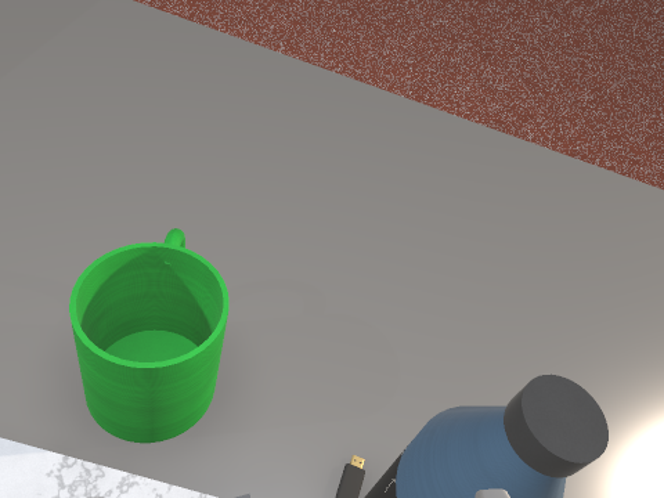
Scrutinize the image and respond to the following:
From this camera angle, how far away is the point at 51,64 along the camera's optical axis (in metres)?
0.546

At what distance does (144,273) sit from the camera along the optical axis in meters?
0.341

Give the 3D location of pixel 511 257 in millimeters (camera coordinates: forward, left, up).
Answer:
(521, -162, -8)

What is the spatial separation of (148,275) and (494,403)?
10.10 inches

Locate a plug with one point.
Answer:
(352, 479)

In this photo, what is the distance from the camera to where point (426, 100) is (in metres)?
2.154

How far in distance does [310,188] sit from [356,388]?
194 millimetres

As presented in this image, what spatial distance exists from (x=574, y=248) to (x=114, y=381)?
0.434m

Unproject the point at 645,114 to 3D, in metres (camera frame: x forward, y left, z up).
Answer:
(2.492, -1.360, 0.585)

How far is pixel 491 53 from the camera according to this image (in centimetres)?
252.1

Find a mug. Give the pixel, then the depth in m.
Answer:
(150, 325), 0.384 m

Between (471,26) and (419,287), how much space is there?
2471mm

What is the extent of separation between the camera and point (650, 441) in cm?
42.7

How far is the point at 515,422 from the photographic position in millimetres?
186

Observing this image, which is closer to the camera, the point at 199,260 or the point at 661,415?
the point at 199,260

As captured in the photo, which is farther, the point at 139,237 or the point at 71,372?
the point at 139,237

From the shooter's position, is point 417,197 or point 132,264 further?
point 417,197

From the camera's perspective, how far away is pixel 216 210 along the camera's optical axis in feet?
1.561

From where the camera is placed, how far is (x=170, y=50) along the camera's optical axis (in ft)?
1.983
